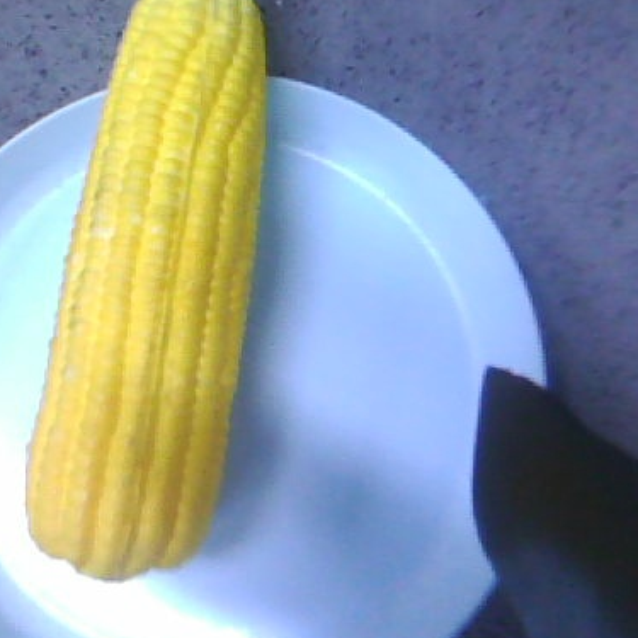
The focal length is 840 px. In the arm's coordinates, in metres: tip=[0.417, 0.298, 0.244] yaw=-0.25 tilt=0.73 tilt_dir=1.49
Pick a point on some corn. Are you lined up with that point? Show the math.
Corn: pixel (143, 370)
Going straight down, the gripper lands at: (290, 504)
Offset right in the image ≈ -0.029 m
Offset up in the image ≈ 0.029 m
Image right, in the arm's axes = (cos(yaw), sin(yaw)) = (cos(-0.25), sin(-0.25)) = (0.969, -0.247)
Image up, in the arm's axes = (-sin(yaw), cos(yaw)) = (0.247, 0.969)
Move = offset right × image right + offset up × image up = -0.029 × (0.969, -0.247) + 0.029 × (0.247, 0.969) = (-0.021, 0.035) m
New position = tip + move = (0.417, 0.298) + (-0.021, 0.035) = (0.396, 0.333) m
Length of the move = √((-0.021)² + 0.035²) = 0.041 m
Lined up (within 0.02 m)? 0.041 ≥ 0.02, so no
